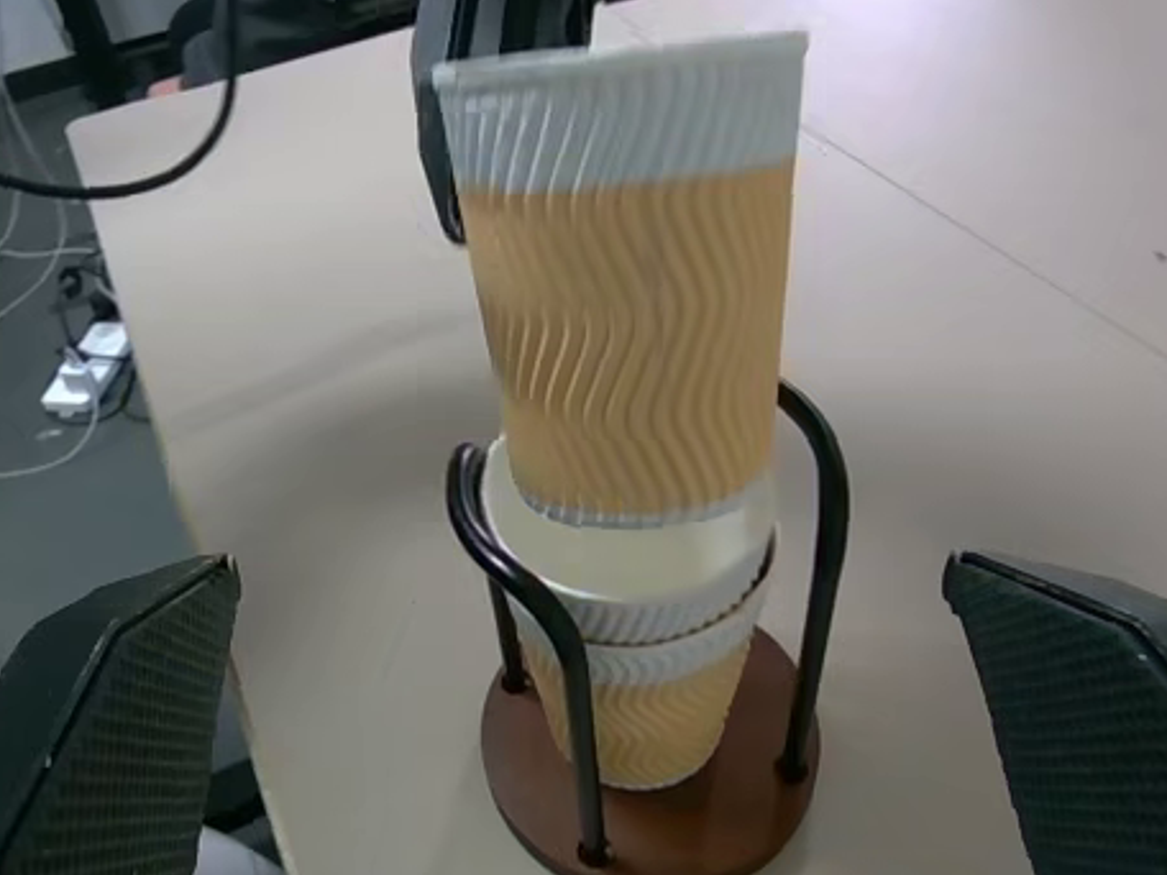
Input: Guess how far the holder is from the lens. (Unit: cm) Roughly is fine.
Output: It's roughly 29 cm from the lens.
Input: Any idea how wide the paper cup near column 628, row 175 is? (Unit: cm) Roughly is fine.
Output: I'd put it at 6 cm.
